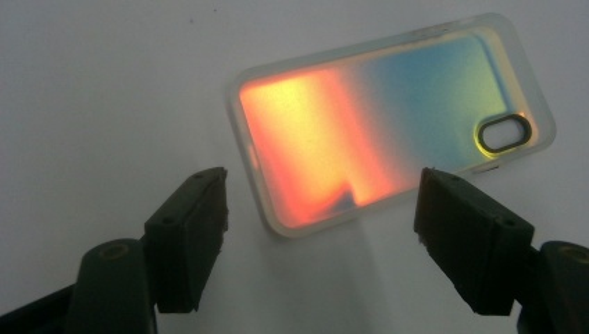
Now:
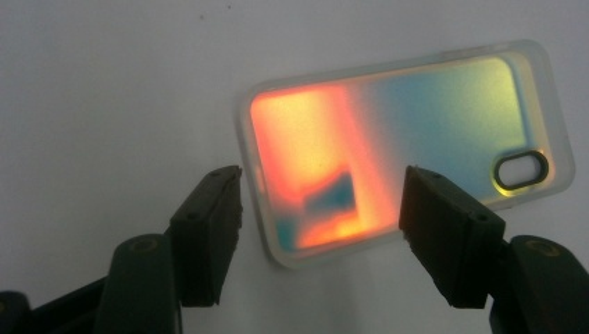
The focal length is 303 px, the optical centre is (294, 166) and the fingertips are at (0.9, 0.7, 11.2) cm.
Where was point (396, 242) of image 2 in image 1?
[395, 209]
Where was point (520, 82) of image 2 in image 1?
[492, 53]
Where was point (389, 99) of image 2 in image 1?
[369, 78]
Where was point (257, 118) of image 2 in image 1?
[247, 103]
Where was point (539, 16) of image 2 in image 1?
out of view
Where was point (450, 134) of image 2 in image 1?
[431, 105]
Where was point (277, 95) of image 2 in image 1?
[265, 83]
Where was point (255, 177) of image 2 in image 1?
[249, 155]
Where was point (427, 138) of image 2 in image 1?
[409, 111]
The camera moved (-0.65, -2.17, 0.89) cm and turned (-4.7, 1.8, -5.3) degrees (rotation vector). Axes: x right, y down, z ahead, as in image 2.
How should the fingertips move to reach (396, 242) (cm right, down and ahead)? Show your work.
In image 1: (395, 209)
Lens distortion: small
With the camera's turn undone = (395, 209) rotated by (4.7, -1.8, 5.3) degrees = (380, 192)
Disparity in y = 192 − 242 = -50 px
Pixels from centre = 192 − 166 = 26 px
Depth = (focal length × move down − pixels from centre × move ahead) / disparity = (303 × (-2.17) − 26 × 0.89) / (-50) = (-657.51 − 23.14) / (-50) = -680.65 / (-50) = 13.6 cm
Right of the camera = (x − centre x) × depth / focal length = (396 − 294) × 13.6 / 303 = 4.6 cm
Down from the camera = (y − centre y) × depth / focal length = (242 − 166) × 13.6 / 303 = 3.4 cm
From the fingertips = (right, down, depth) − fingertips = (4.6, 3.4, 13.6) − (0.9, 0.7, 11.2) = (3.7, 2.7, 2.4) cm
If I closed now, would that point be between the fingertips? no
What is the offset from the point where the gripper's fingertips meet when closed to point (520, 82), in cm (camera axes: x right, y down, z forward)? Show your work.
In image 1: (492, 53)
Lens distortion: small
With the camera's turn undone = (492, 53) rotated by (4.7, -1.8, 5.3) degrees = (495, 45)
Disparity in y = 45 − 82 = -37 px
Pixels from centre = 45 − 166 = -121 px
Depth = (focal length × move down − pixels from centre × move ahead) / disparity = (303 × (-2.17) − (-121) × 0.89) / (-37) = (-657.51 − (-107.69)) / (-37) = -549.82 / (-37) = 14.9 cm
Right of the camera = (x − centre x) × depth / focal length = (520 − 294) × 14.9 / 303 = 11.1 cm
Down from the camera = (y − centre y) × depth / focal length = (82 − 166) × 14.9 / 303 = -4.1 cm
From the fingertips = (right, down, depth) − fingertips = (11.1, -4.1, 14.9) − (0.9, 0.7, 11.2) = (10.2, -4.8, 3.7) cm
If I closed now, would that point be between the fingertips? no
